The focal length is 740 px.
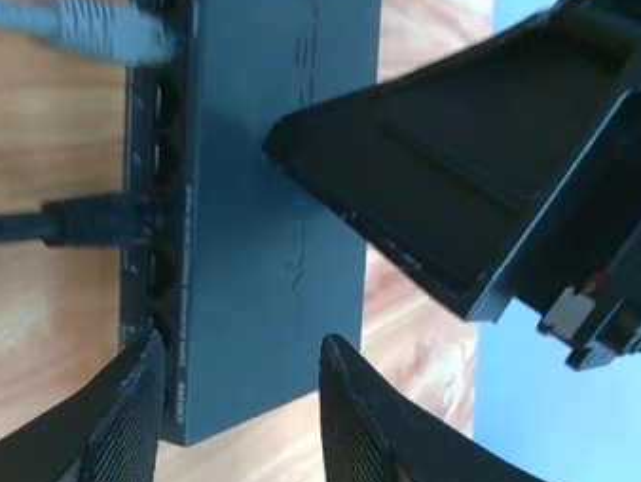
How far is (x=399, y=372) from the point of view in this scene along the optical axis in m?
0.380

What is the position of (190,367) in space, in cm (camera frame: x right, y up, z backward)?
(-3.3, -3.2, -18.6)

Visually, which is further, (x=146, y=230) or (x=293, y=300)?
(x=293, y=300)

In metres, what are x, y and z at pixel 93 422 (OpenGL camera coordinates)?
(-0.030, -0.024, -0.095)

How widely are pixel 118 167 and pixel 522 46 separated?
0.335 ft

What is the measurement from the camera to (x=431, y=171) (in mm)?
173

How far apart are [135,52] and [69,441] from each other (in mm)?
108

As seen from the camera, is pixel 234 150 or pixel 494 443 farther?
pixel 494 443

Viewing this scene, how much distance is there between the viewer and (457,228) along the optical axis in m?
0.166

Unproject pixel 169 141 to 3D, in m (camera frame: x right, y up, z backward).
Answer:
(-0.039, 0.025, -0.187)

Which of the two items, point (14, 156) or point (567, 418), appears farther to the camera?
point (567, 418)

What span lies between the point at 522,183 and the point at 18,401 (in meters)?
0.125

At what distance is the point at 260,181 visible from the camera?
0.206 meters

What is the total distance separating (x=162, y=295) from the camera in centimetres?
18.8

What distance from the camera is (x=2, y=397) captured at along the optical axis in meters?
0.164

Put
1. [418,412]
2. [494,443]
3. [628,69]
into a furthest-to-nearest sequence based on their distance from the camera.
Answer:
[494,443] → [628,69] → [418,412]

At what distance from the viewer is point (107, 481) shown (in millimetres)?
87

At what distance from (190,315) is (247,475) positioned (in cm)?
10.2

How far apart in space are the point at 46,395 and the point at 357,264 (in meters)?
0.122

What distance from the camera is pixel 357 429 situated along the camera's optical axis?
103 millimetres

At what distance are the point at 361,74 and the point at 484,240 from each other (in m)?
0.107

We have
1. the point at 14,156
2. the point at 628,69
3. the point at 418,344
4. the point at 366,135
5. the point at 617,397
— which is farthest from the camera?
the point at 617,397

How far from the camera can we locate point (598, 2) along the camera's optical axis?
0.494 feet
